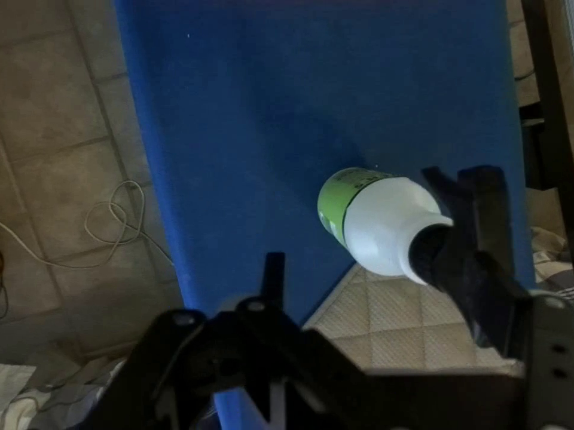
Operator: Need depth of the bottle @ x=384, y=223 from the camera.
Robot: 26.6 centimeters
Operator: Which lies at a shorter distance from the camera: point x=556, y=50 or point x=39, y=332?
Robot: Point x=556, y=50
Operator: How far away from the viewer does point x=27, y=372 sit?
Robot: 98.3 centimeters
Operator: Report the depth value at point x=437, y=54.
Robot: 38.8 centimeters
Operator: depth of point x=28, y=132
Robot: 122.3 centimeters
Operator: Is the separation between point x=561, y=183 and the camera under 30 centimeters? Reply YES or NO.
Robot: NO
